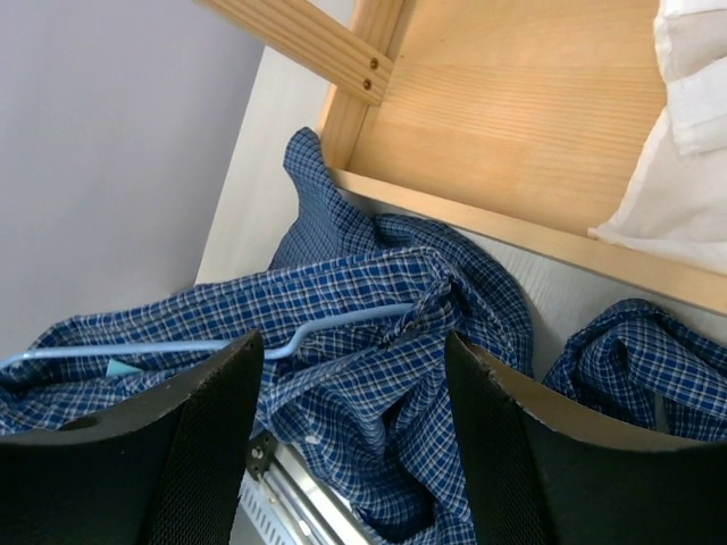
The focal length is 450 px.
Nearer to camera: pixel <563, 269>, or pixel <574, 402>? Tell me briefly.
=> Of the two, pixel <563, 269> and pixel <574, 402>, the one nearest the camera is pixel <574, 402>.
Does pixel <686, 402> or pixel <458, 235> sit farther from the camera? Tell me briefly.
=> Checking pixel <686, 402> against pixel <458, 235>, the farther from the camera turns out to be pixel <458, 235>.
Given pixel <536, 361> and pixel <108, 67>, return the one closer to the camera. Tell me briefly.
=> Between pixel <536, 361> and pixel <108, 67>, the one closer to the camera is pixel <536, 361>.
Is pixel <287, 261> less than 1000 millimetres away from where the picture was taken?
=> Yes.
